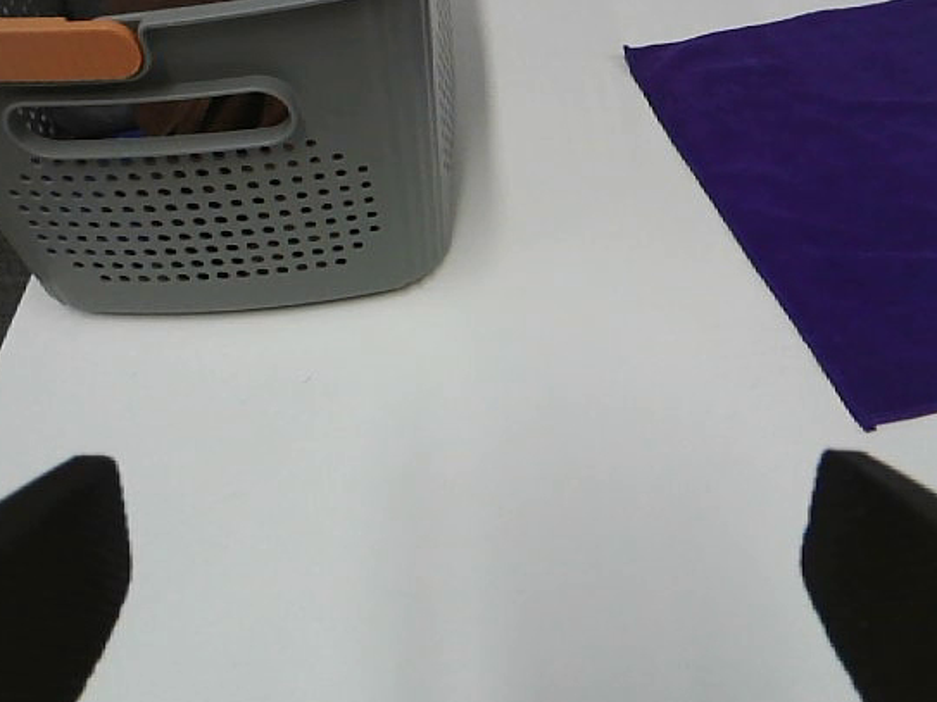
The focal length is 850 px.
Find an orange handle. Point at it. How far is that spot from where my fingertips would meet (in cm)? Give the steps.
Where the fingertips would meet: at (467, 513), depth: about 12.1 cm
Orange handle: at (23, 50), depth: about 31.3 cm
Ahead = object depth - fingertip depth = 31.3 - 12.1 = 19.2 cm
Right of the fingertips: about -16.2 cm
Down from the fingertips: about -11.9 cm
Straight-line distance = sqrt(ahead^2 + right^2 + down^2) = sqrt(19.2^2 + (-16.2)^2 + (-11.9)^2) = 27.8 cm
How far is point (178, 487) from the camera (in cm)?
39.2
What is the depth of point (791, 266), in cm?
45.1
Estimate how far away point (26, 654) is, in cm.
9.5
